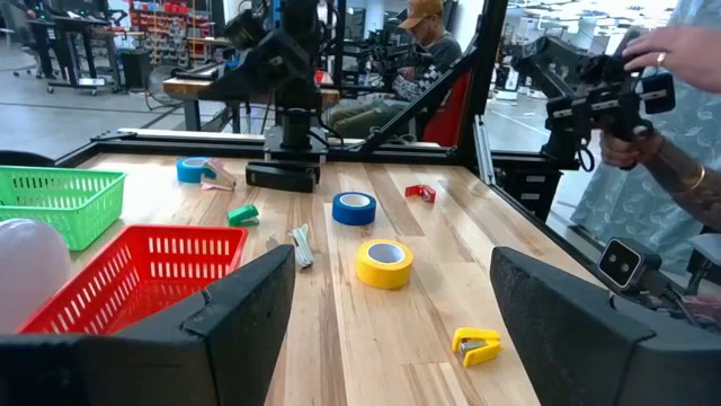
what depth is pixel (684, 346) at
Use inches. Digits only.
2.1
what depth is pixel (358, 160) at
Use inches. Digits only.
31.5
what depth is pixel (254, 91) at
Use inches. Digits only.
20.1
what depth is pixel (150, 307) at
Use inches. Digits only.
13.2
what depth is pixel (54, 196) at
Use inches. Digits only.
18.8
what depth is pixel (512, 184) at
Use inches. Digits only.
32.4
